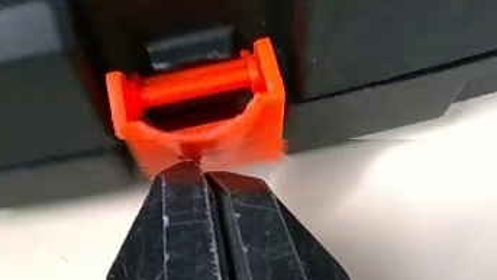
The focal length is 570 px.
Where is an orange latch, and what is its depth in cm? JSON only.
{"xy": [248, 135], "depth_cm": 10.7}
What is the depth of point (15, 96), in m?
0.090
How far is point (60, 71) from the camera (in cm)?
8.6
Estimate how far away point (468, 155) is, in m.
0.127
